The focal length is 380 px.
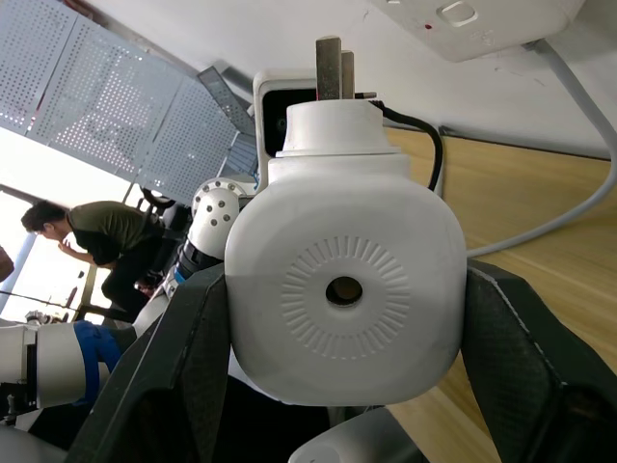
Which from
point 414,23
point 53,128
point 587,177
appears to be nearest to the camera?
point 414,23

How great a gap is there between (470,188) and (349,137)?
34.3 cm

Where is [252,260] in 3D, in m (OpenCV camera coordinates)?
(-0.013, 0.006, 0.084)

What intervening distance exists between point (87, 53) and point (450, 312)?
4.829ft

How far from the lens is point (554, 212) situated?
30.9 cm

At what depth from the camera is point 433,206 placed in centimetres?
8.2

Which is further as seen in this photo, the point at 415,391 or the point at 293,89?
the point at 293,89

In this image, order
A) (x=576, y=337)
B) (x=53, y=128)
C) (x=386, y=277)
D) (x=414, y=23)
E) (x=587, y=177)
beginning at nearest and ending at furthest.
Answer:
(x=576, y=337), (x=386, y=277), (x=414, y=23), (x=587, y=177), (x=53, y=128)

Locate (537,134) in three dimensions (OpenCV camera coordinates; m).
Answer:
(0.218, -0.094, 0.352)

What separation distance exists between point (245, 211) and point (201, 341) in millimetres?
31

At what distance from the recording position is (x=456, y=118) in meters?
0.44

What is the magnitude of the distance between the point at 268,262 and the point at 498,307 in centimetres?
4.8

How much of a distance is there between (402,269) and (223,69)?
1.05 m

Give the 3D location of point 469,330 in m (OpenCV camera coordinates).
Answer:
(0.038, 0.023, 0.088)

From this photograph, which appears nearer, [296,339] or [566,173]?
[296,339]

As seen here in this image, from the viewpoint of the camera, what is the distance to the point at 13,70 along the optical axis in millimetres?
1147

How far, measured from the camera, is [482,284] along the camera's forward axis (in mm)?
81

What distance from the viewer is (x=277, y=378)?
0.09m

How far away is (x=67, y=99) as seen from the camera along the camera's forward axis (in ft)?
4.01

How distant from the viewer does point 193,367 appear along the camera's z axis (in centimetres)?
6.4

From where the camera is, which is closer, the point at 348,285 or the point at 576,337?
the point at 576,337

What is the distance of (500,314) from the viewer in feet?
0.24

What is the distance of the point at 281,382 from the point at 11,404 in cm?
28.4
